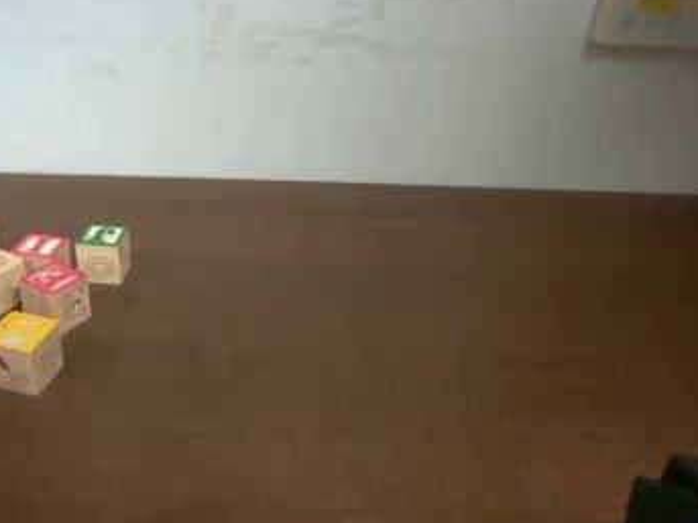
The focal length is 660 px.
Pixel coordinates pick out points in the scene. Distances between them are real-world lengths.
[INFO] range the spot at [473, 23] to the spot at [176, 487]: 46.0 cm.
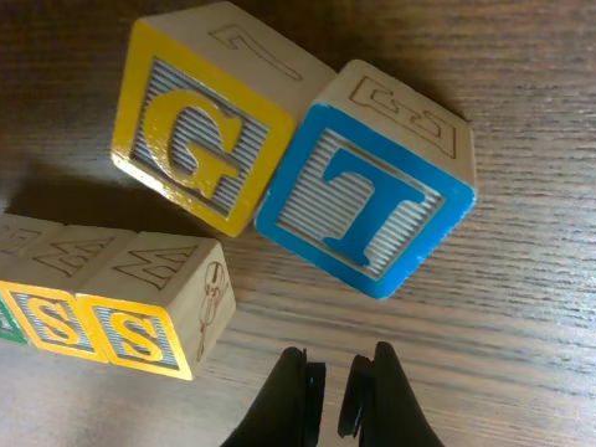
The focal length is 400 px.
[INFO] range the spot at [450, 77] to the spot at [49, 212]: 13.7 cm.
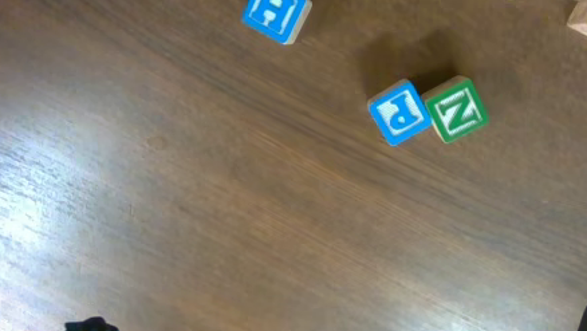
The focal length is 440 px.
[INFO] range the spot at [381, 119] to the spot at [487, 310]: 18.0 cm.
